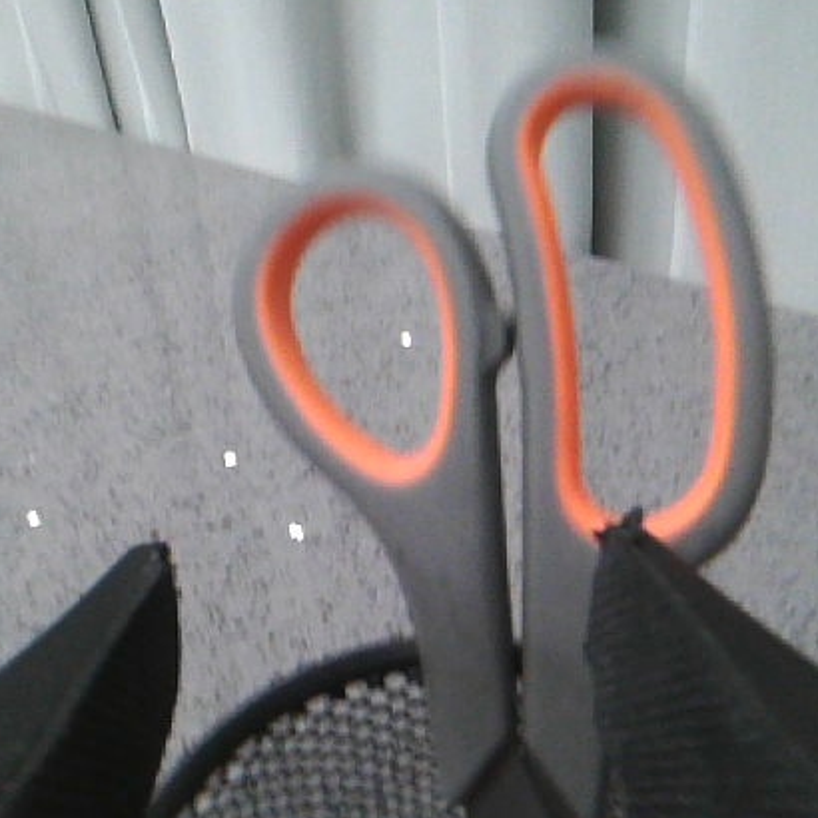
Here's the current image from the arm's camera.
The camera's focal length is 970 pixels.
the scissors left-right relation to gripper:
Right.
